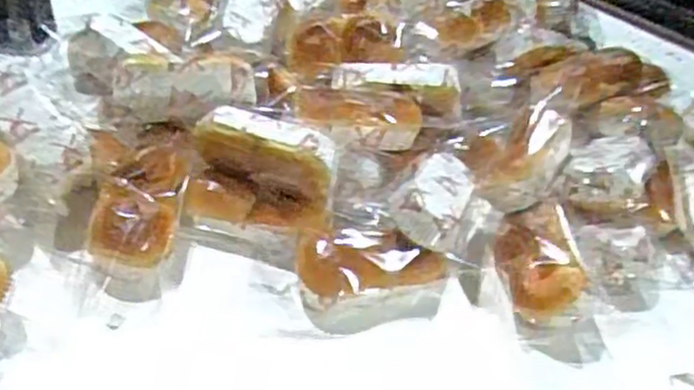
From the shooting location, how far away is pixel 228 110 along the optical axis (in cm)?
68.6

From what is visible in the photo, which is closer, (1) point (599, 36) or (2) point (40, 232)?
(2) point (40, 232)

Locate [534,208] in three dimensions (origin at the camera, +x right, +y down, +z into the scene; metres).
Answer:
(0.187, 0.013, 0.712)

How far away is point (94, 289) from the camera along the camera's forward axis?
0.612m

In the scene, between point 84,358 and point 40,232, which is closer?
point 84,358

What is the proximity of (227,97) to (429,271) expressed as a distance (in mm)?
257

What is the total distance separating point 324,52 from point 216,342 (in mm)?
387

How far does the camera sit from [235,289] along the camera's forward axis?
637 millimetres

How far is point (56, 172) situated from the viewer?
25.40 inches

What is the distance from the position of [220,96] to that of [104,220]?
0.163 meters

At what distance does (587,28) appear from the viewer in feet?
3.389

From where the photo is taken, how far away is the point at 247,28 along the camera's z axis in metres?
0.810

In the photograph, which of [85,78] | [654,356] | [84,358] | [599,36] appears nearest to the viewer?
[84,358]

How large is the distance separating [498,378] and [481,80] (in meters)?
0.384

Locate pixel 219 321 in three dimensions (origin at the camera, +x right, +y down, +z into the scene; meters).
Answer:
(-0.110, 0.109, 0.614)

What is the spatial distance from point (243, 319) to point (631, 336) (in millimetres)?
349

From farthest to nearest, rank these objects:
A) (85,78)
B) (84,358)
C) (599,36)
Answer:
(599,36), (85,78), (84,358)

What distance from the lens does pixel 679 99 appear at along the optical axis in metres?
0.950

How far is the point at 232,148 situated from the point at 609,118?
0.439 meters

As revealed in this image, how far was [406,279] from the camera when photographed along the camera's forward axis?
644 millimetres

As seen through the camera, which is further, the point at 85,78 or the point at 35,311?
the point at 85,78

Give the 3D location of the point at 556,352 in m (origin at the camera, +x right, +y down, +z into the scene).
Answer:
(0.185, 0.138, 0.628)

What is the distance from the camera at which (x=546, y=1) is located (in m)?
0.897
